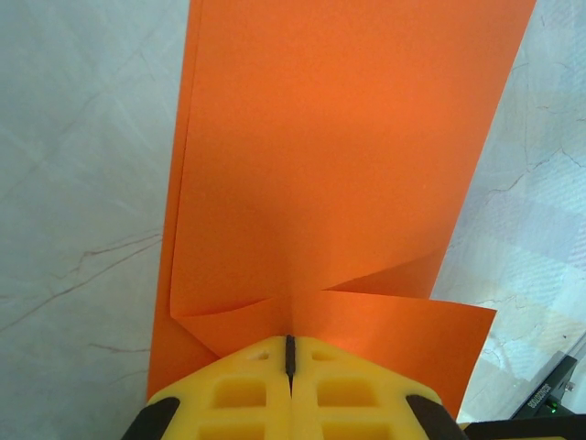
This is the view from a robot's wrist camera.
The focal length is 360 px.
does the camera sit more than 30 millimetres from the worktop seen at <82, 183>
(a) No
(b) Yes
(b) Yes
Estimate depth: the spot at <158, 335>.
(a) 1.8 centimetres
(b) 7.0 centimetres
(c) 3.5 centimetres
(b) 7.0 centimetres
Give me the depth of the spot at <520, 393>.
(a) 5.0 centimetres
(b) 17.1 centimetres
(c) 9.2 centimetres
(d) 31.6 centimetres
(d) 31.6 centimetres
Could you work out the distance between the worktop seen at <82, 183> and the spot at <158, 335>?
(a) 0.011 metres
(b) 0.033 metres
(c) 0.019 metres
(b) 0.033 metres
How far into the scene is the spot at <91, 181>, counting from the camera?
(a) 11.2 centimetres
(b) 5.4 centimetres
(b) 5.4 centimetres
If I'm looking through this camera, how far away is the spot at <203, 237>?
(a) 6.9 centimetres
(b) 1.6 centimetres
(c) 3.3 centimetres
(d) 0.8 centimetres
(a) 6.9 centimetres
